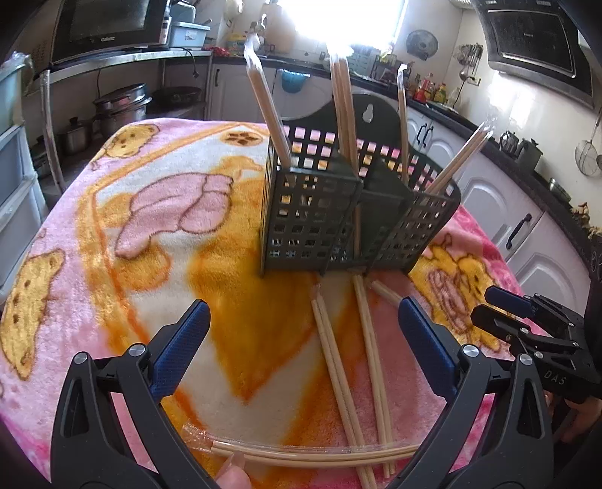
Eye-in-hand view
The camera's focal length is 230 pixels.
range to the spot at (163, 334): 8 centimetres.
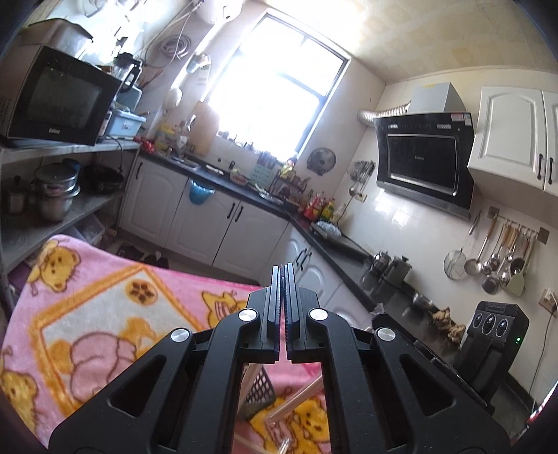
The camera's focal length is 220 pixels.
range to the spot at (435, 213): 111 centimetres.
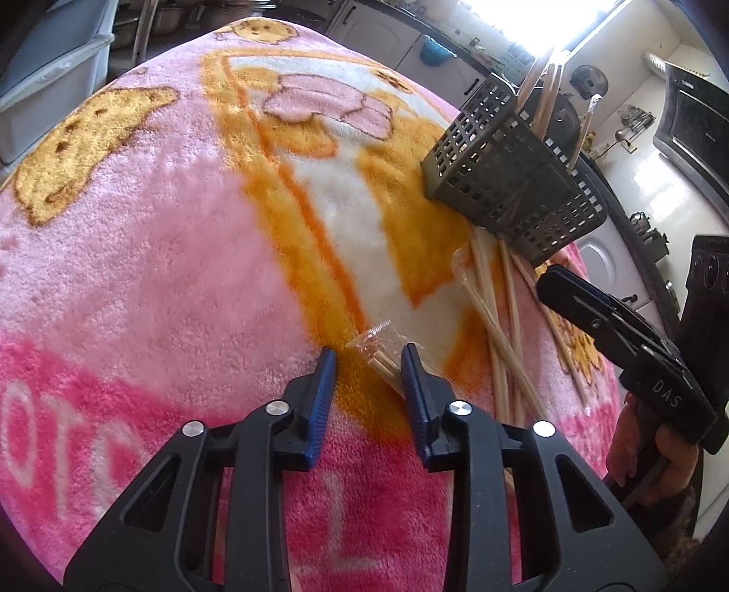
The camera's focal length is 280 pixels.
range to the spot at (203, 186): 13 centimetres.
